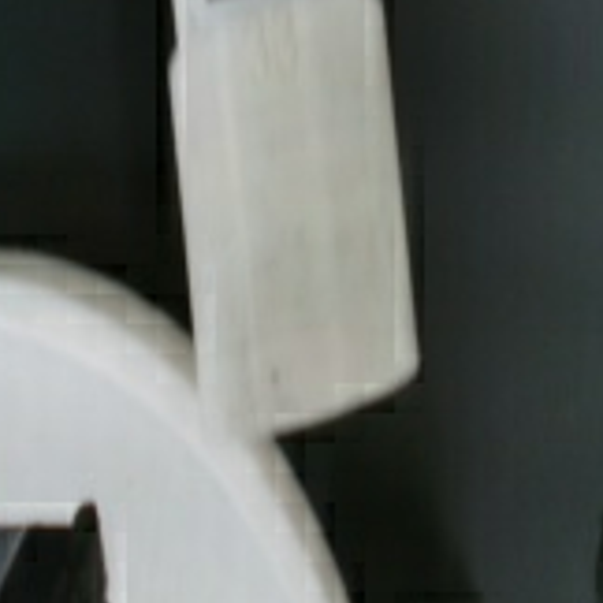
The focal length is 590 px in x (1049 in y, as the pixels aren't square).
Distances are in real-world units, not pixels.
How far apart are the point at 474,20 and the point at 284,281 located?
68 millimetres

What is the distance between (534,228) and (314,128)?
0.228 ft

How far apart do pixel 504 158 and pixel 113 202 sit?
0.305 ft

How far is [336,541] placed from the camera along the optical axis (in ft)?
0.488

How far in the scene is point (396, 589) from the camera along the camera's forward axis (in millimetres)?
150

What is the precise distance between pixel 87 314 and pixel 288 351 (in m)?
0.053

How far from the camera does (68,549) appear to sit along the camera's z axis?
0.256ft

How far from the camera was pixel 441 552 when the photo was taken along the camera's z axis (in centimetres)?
14.9

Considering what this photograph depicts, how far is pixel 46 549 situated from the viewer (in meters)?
0.078

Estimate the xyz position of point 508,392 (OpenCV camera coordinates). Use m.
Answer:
(0.051, 0.013, 0.144)

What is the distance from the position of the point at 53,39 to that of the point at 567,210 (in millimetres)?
123

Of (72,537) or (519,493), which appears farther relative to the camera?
(519,493)

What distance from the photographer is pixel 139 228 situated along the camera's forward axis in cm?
14.1

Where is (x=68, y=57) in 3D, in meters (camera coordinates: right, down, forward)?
(-0.054, -0.032, 0.136)

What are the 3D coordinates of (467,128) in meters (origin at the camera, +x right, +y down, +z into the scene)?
(0.039, -0.023, 0.138)

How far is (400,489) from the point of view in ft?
0.483

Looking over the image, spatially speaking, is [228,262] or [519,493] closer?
[228,262]

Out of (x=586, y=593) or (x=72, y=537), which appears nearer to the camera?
(x=72, y=537)

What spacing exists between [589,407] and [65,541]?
121 millimetres

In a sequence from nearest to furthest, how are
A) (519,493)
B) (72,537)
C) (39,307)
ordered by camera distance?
(72,537) → (39,307) → (519,493)

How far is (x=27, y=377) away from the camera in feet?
0.461

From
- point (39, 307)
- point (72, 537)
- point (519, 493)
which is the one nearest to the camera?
point (72, 537)

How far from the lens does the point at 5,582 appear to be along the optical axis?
7.4 cm
